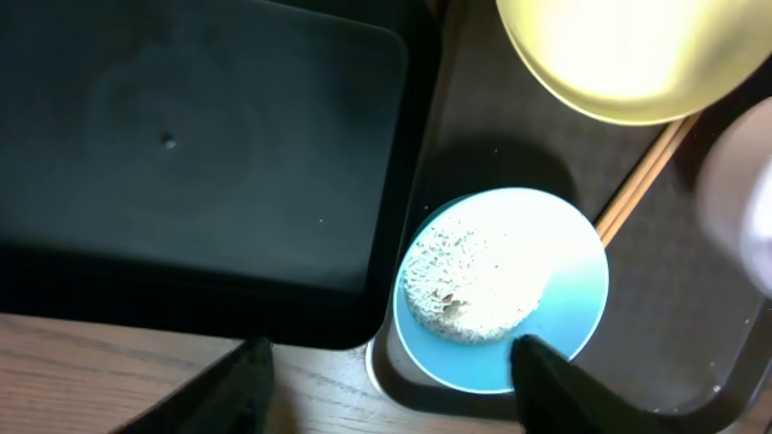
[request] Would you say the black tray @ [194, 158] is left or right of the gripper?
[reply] left
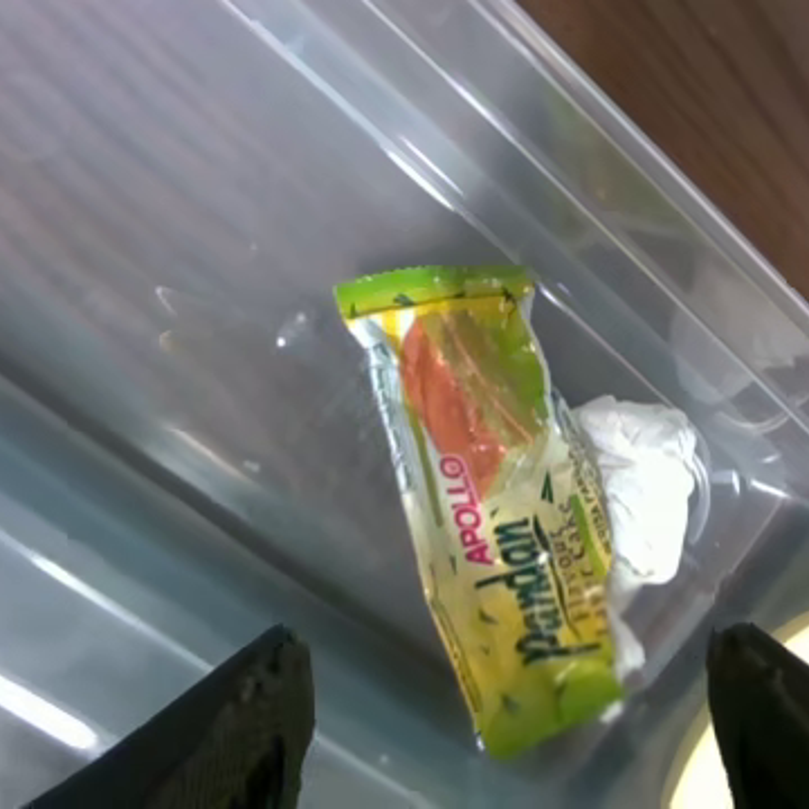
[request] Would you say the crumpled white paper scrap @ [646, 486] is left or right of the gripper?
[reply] right
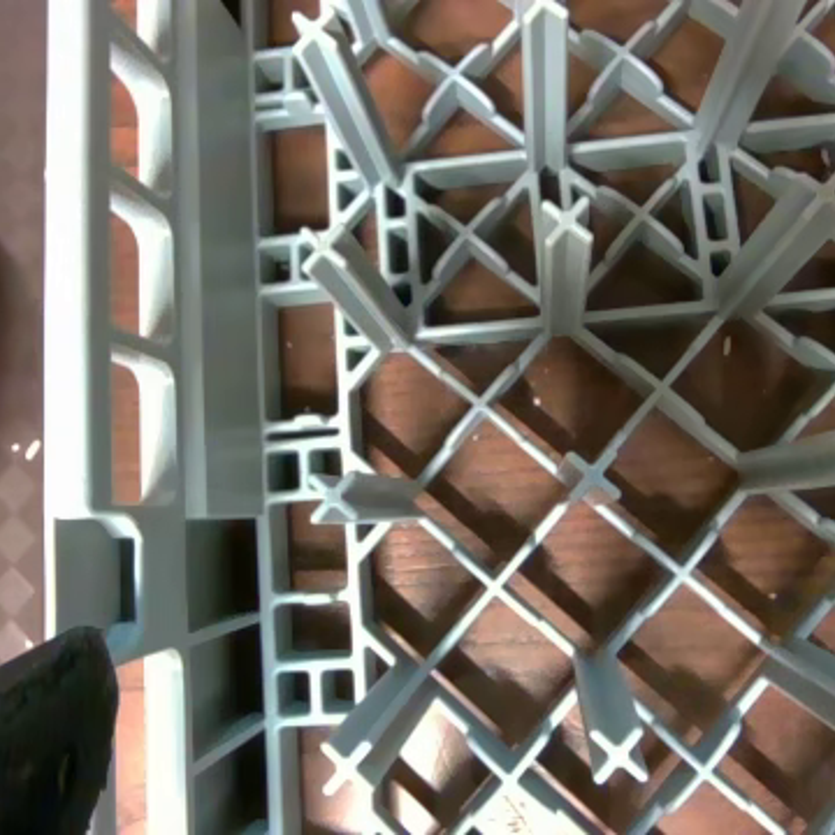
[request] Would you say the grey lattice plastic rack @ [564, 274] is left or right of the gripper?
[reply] right
